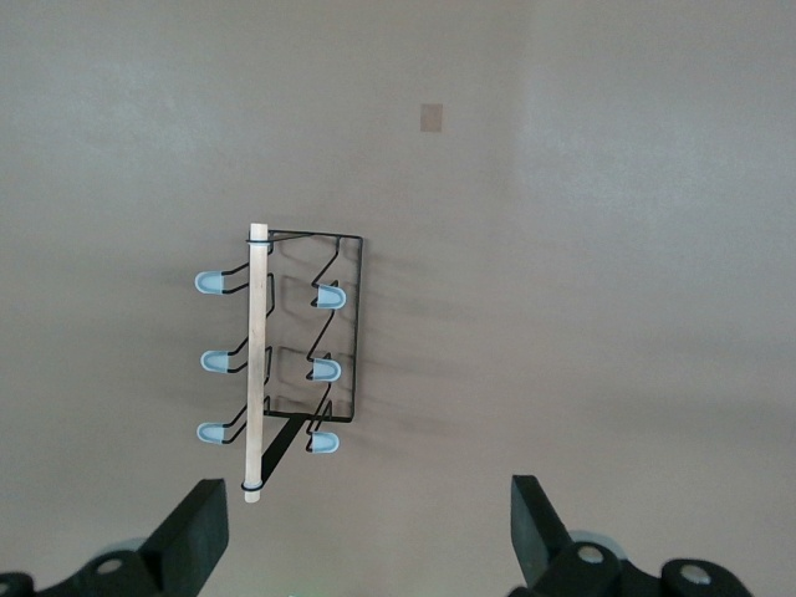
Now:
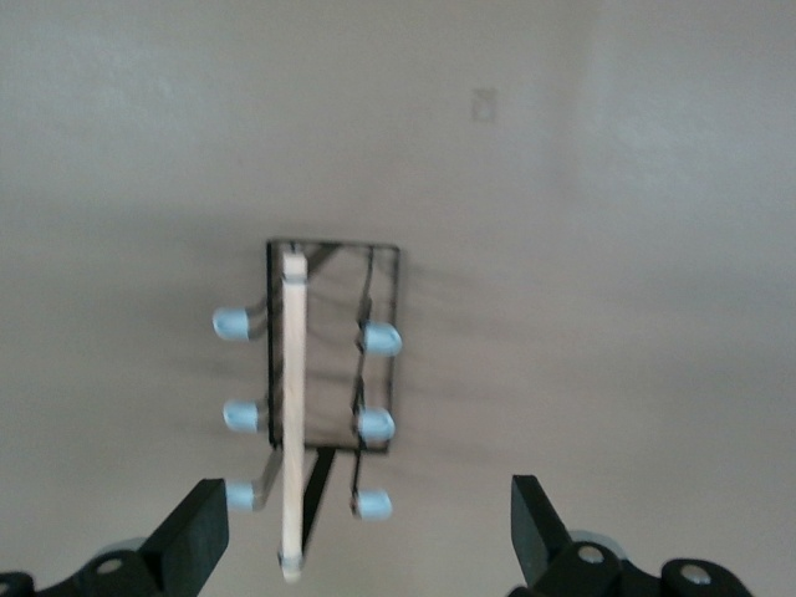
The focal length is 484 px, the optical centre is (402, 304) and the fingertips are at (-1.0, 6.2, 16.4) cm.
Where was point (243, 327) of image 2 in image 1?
[218, 284]
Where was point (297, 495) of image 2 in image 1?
[259, 428]
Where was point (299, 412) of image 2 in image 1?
[260, 350]
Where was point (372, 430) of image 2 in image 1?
[323, 376]
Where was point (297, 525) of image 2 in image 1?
[258, 454]
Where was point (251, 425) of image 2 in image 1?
[223, 368]
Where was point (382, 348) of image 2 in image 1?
[331, 305]
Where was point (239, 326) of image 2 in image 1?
[215, 283]
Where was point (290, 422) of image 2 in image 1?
[252, 360]
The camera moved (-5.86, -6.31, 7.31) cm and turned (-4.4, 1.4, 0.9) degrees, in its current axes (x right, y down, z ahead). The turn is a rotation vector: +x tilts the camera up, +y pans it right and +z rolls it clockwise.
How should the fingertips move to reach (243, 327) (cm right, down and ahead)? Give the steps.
In image 1: (218, 284)
Lens distortion: small
With the camera's turn undone = (218, 284) rotated by (4.4, -1.4, -0.9) degrees = (203, 249)
Shift in y = 249 - 327 = -78 px
Pixels from centre = 249 - 304 = -55 px
Depth = (focal length · move down - pixels from centre · move ahead) / shift = (484 · (-6.31) - (-55) · 7.31) / (-78) = (-3054.04 - (-402.05)) / (-78) = -2651.99 / (-78) = 34.0 cm
Right of the camera = (x - centre x) · depth / focal length = (243 - 402) · 34.0 / 484 = -11.2 cm
Down from the camera = (y - centre y) · depth / focal length = (327 - 304) · 34.0 / 484 = 1.6 cm
Offset = (right, down, depth) - fingertips = (-11.2, 1.6, 34.0) - (-1.0, 6.2, 16.4) = (-10.2, -4.6, 17.6) cm
Would the fingertips close on that exact spot? no
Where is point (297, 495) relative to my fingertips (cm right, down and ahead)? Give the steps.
In image 1: (259, 428)
Lens distortion: small
With the camera's turn undone = (259, 428) rotated by (4.4, -1.4, -0.9) degrees = (250, 392)
Shift in y = 392 - 495 = -103 px
Pixels from centre = 392 - 304 = 88 px
Depth = (focal length · move down - pixels from centre · move ahead) / shift = (484 · (-6.31) - 88 · 7.31) / (-103) = (-3054.04 - 643.28) / (-103) = -3697.32 / (-103) = 35.9 cm
Right of the camera ≈ -7.8 cm
Down from the camera ≈ 14.3 cm
Offset = (right, down, depth) - fingertips = (-7.8, 14.3, 35.9) - (-1.0, 6.2, 16.4) = (-6.8, 8.1, 19.5) cm
Would the fingertips close on that exact spot? no
